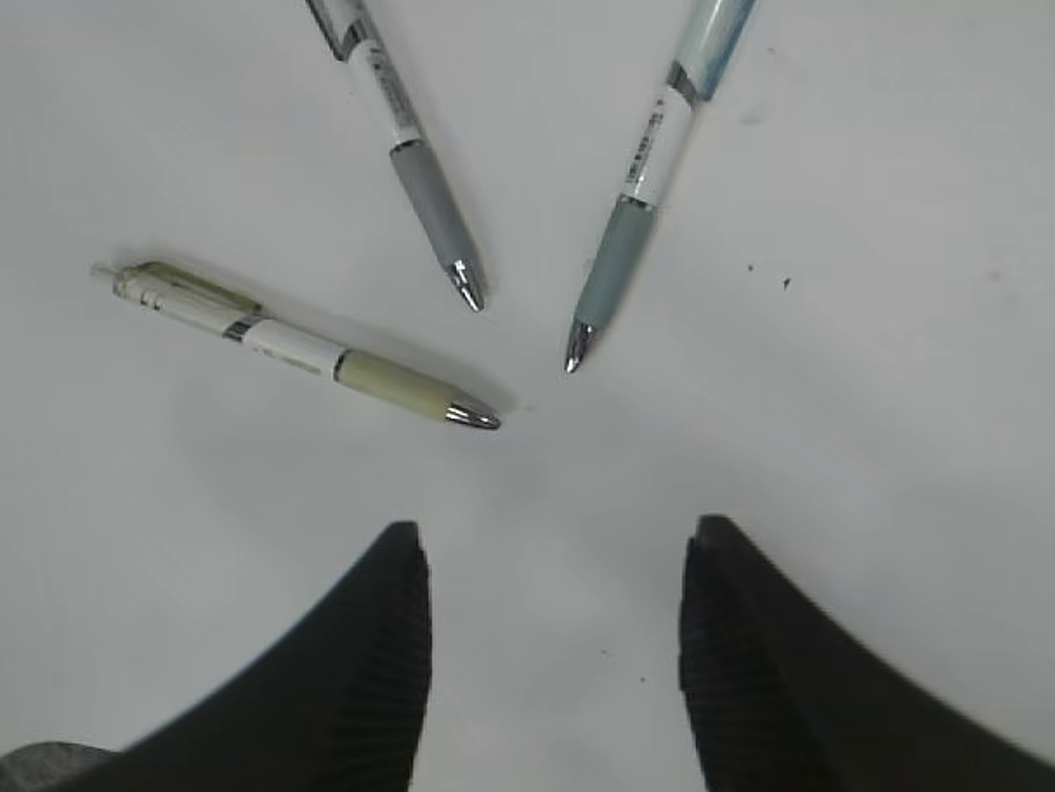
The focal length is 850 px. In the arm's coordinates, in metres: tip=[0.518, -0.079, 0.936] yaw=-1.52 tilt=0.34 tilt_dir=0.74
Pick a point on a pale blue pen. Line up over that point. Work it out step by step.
Pale blue pen: pixel (668, 127)
Spot straight below the gripper: (645, 368)
Error right in the image ≈ 0.006 m
Error up in the image ≈ 0.072 m
Image right, in the arm's axes = (cos(yaw), sin(yaw)) = (cos(-1.52), sin(-1.52)) = (0.051, -0.999)
Image up, in the arm's axes = (-sin(yaw), cos(yaw)) = (0.999, 0.051)
Move = error right * image right + error up * image up = 0.006 * (0.051, -0.999) + 0.072 * (0.999, 0.051) = (0.072, -0.002) m
Target = tip + move = (0.518, -0.079) + (0.072, -0.002) = (0.590, -0.081) m
Distance to move = sqrt(0.072^2 + (-0.002)^2) = 0.072 m
Lined up before moving (within 0.02 m)? 0.072 >= 0.02, so no
